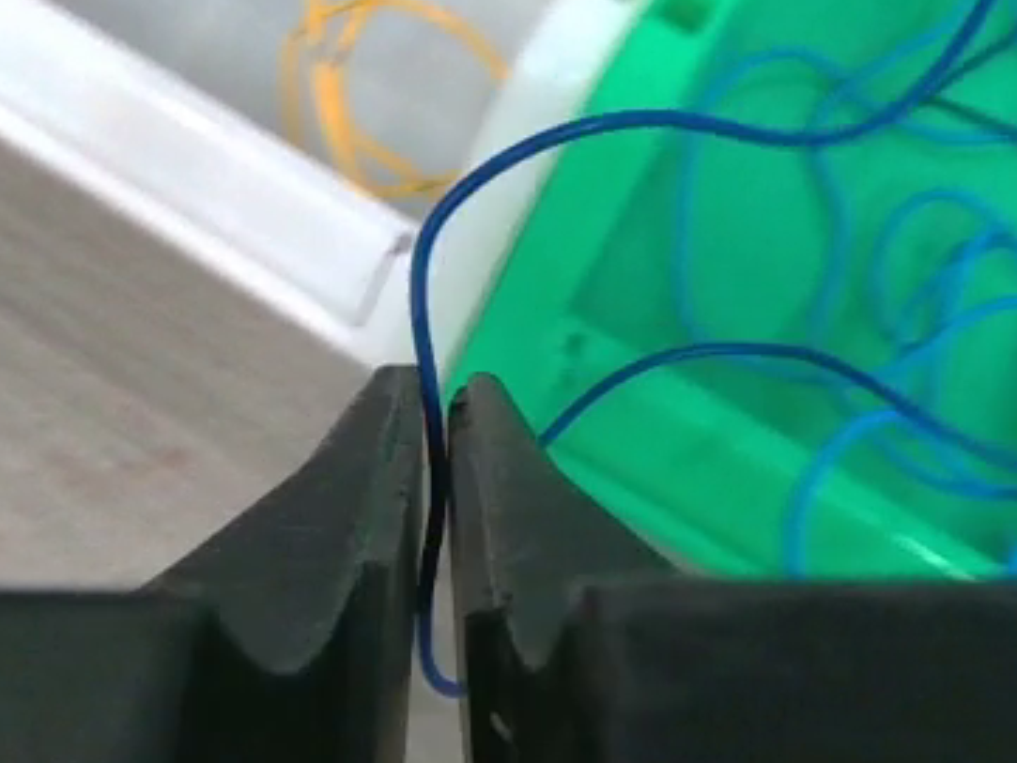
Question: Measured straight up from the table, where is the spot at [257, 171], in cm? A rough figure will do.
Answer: 4

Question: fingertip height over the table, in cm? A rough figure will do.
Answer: 8

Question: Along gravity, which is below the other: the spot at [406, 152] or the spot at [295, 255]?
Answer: spot at [406, 152]

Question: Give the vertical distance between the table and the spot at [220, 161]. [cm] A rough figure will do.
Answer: 4

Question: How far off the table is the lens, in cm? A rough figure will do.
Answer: 23

